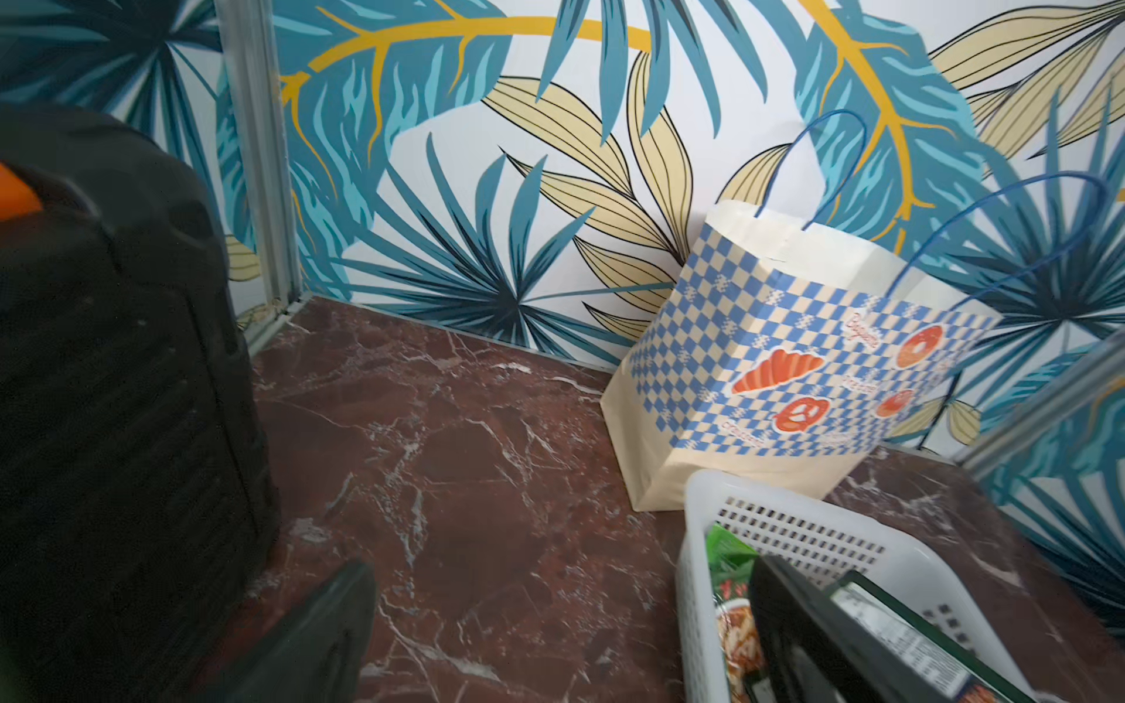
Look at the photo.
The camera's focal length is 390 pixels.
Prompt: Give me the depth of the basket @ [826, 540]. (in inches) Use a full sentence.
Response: From where the picture was taken, the basket @ [826, 540] is about 14.6in away.

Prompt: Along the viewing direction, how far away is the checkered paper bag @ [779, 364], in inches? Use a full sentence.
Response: From the lens, the checkered paper bag @ [779, 364] is about 12.6in away.

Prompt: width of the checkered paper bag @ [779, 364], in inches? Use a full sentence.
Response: Edge to edge, the checkered paper bag @ [779, 364] spans 15.7in.

